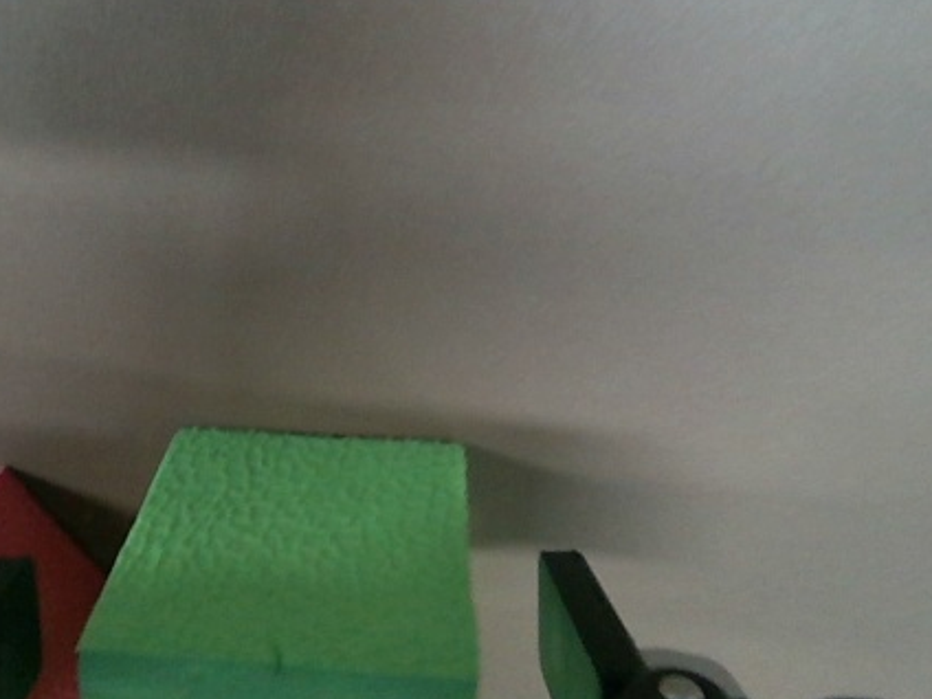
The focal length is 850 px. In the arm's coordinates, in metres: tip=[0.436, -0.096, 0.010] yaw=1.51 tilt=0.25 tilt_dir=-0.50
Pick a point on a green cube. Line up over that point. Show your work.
Green cube: pixel (289, 572)
Spot straight below the gripper: (289, 563)
Offset right in the picture ≈ 0.005 m
Offset up in the picture ≈ 0.020 m
Picture right, in the arm's axes = (cos(yaw), sin(yaw)) = (cos(1.51), sin(1.51)) = (0.061, 0.998)
Picture up, in the arm's axes = (-sin(yaw), cos(yaw)) = (-0.998, 0.061)
Move = offset right * picture right + offset up * picture up = 0.005 * (0.061, 0.998) + 0.020 * (-0.998, 0.061) = (-0.020, 0.006) m
Goal = tip + move = (0.436, -0.096) + (-0.020, 0.006) = (0.416, -0.090) m
Distance to move = sqrt((-0.020)^2 + 0.006^2) = 0.021 m
Already lined up (within 0.02 m)? 0.021 >= 0.02, so no
